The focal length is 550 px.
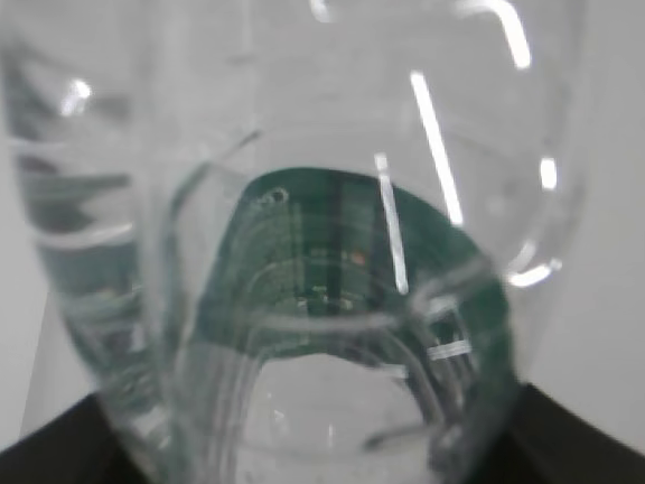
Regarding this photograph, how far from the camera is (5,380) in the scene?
14.42 inches

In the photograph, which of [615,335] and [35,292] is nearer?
[615,335]

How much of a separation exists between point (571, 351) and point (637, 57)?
13.7cm

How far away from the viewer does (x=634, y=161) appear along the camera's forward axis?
0.813 feet

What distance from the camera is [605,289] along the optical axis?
0.820 ft

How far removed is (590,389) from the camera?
0.821ft

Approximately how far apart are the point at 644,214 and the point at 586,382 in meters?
0.08

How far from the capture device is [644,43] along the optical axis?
0.25 metres

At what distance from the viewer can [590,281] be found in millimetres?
254

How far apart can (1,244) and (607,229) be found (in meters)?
0.36

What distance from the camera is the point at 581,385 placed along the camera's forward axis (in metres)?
0.25

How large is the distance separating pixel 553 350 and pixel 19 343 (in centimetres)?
32.5

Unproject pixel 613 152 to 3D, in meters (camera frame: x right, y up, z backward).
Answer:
(0.133, 0.041, -0.254)

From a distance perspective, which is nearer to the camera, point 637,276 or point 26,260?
point 637,276

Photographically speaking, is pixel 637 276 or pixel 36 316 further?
pixel 36 316

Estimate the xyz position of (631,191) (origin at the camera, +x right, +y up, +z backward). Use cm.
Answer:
(13.7, 2.3, -24.7)

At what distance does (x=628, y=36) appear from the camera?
0.833ft

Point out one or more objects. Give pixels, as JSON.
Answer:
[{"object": "Nongfu Spring water bottle", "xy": [279, 227]}]
